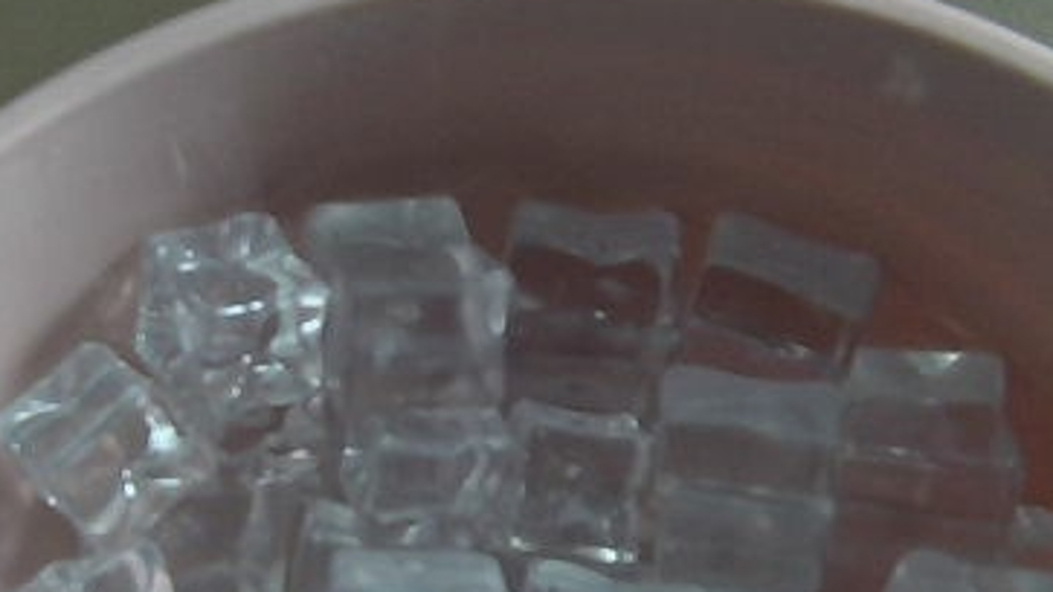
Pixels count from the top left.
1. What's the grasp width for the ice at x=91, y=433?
2.0 cm
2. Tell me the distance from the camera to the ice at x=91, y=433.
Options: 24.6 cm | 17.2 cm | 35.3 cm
17.2 cm
